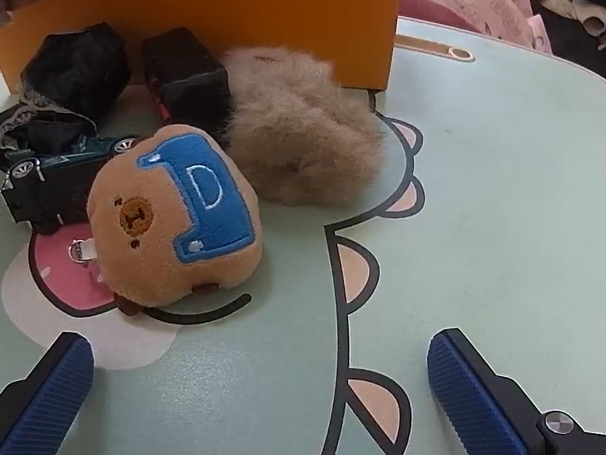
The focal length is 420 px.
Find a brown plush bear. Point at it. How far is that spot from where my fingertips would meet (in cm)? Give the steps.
Where the fingertips would meet: pixel (259, 332), depth ≈ 12.9 cm
Brown plush bear: pixel (175, 216), depth ≈ 11.3 cm
Forward = object depth − fingertip depth = 11.3 − 12.9 = -1.6 cm
Right of the fingertips ≈ -2.3 cm
Down from the fingertips ≈ -3.7 cm
Distance = √(forward² + right² + down²) = √((-1.6)² + (-2.3)² + (-3.7)²) = 4.6 cm
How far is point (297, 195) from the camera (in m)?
0.16
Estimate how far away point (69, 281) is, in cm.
14.1
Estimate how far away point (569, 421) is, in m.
0.06
